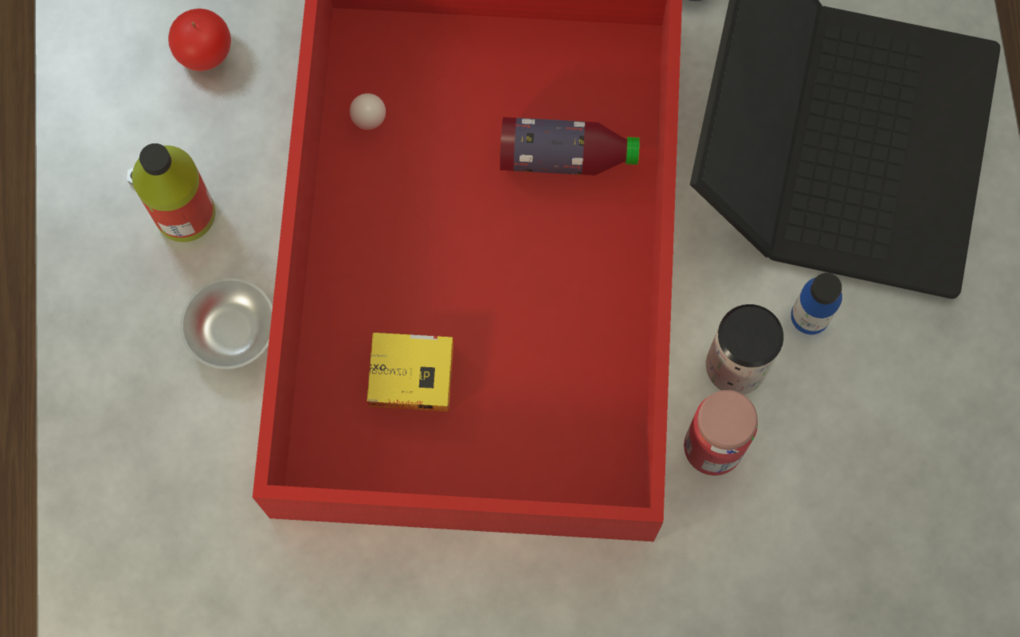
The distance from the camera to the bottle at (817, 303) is 1.73 meters.
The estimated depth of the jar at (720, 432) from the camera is 1.65 meters.
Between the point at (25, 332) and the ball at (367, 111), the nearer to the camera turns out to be the ball at (367, 111).
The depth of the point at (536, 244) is 1.84 meters.
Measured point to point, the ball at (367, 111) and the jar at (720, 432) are 0.53 meters apart.
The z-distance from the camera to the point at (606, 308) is 1.82 meters.
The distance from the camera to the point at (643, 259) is 1.84 meters.
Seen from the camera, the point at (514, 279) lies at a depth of 1.83 meters.
